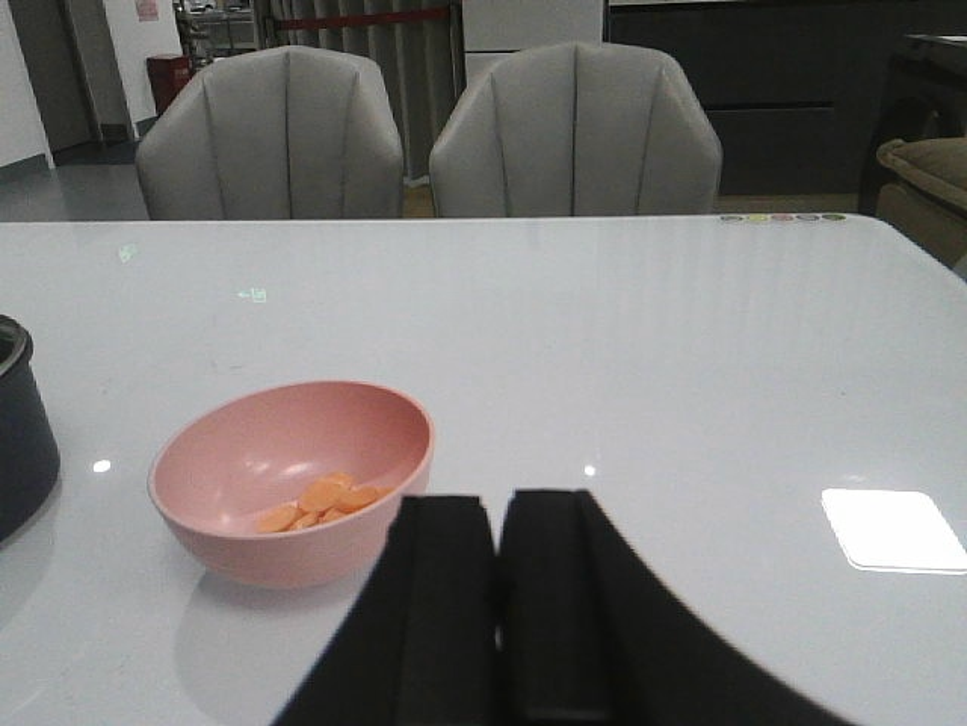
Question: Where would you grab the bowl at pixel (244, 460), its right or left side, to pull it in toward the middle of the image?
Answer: Right

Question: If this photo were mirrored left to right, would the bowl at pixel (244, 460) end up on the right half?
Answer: Yes

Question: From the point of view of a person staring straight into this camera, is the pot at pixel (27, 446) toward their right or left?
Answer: Right

